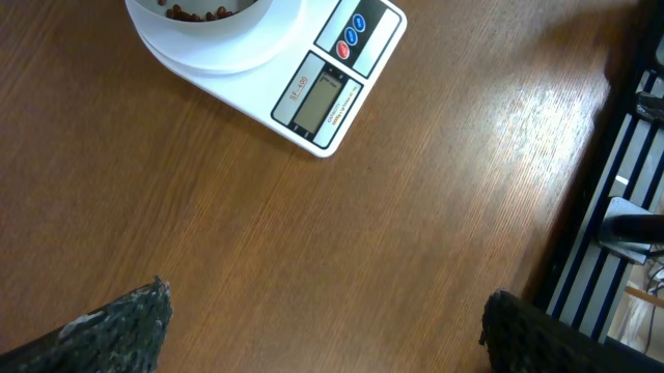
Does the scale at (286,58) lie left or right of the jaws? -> left
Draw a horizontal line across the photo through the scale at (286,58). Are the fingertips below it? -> yes
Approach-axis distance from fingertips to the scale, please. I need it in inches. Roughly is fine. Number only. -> 9
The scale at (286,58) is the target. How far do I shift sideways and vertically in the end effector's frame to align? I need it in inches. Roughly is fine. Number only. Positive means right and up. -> [-2, 2]
